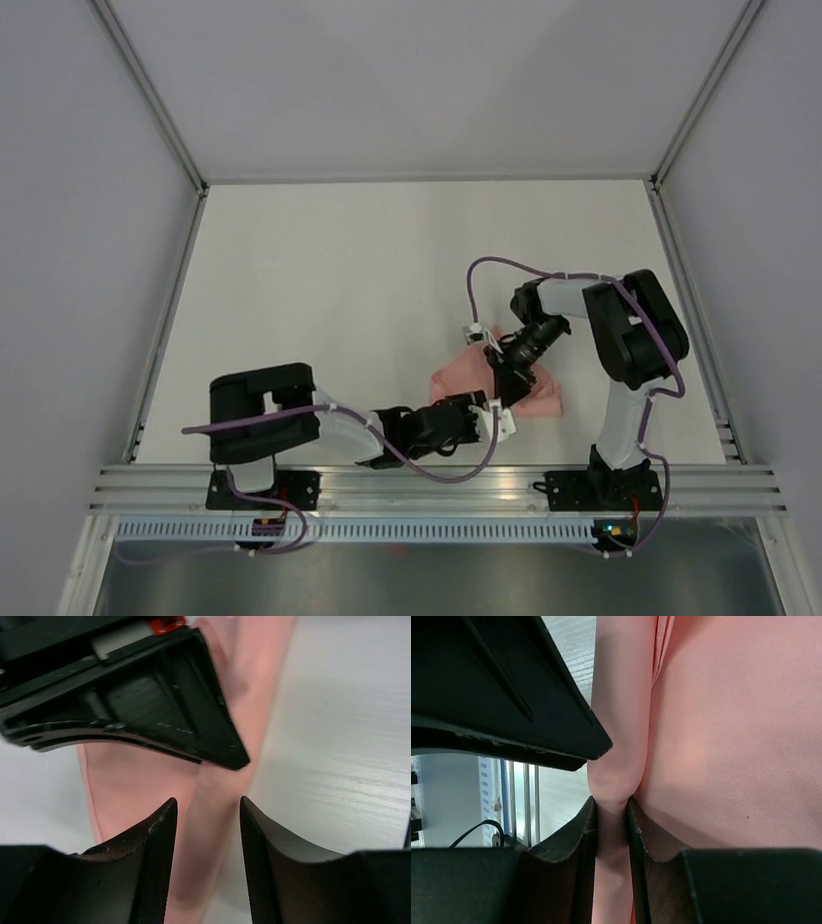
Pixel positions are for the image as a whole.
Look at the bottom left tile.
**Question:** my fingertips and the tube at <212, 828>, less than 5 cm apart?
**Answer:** Yep.

